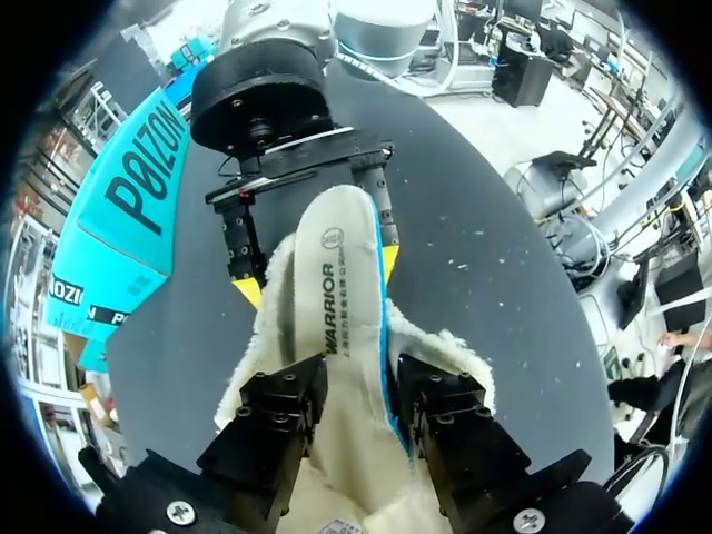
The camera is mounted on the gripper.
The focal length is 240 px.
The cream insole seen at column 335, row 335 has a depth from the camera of 11.5 cm.
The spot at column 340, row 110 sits 26.6 cm from the camera.
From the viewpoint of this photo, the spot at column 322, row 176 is 22.4 cm away.
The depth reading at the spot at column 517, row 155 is 112.6 cm.
